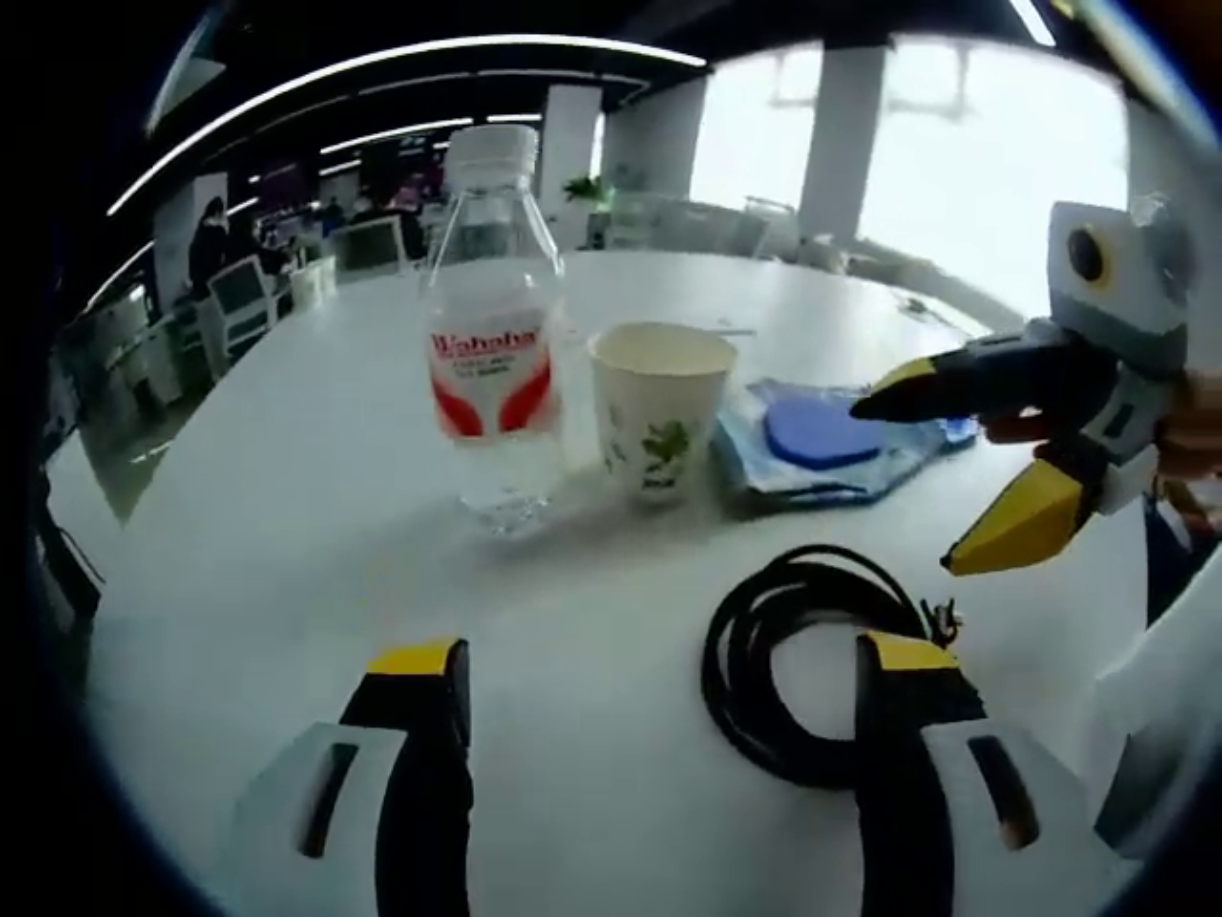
To end up at the blue packet, does the paper cup have to move farther from the camera or closer to it?
Answer:
Farther.
Estimate the width of the paper cup: is it below 11 centimetres?
Answer:
Yes.
Which side of the image should the blue packet move toward to become horizontally centred?
Answer:
Left.
